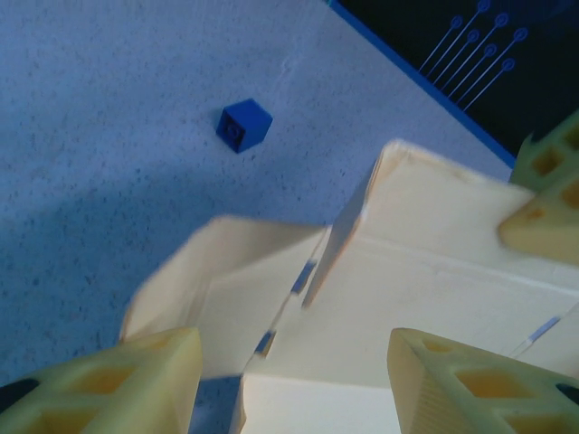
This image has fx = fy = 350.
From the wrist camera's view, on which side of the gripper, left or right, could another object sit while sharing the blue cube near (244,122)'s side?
left

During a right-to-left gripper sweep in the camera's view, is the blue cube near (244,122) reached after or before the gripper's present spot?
after

